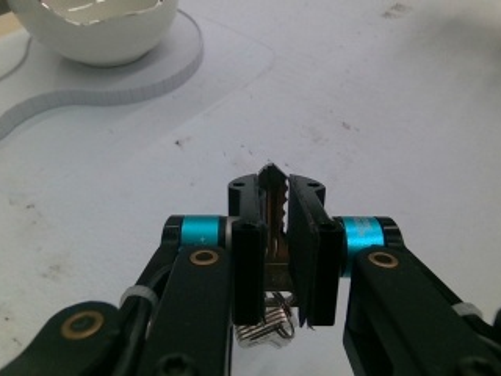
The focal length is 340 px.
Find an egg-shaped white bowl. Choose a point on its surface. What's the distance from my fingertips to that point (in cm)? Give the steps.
Where the fingertips would meet: pixel (270, 210), depth ≈ 11.4 cm
Egg-shaped white bowl: pixel (100, 33), depth ≈ 25.4 cm
Ahead = object depth - fingertip depth = 25.4 - 11.4 = 14.0 cm
Right of the fingertips ≈ -11.5 cm
Down from the fingertips ≈ -12.4 cm
Distance = √(ahead² + right² + down²) = √(14.0² + (-11.5)² + (-12.4)²) = 22.0 cm
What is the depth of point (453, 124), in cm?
30.8
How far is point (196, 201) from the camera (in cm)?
24.2
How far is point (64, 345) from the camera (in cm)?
5.1
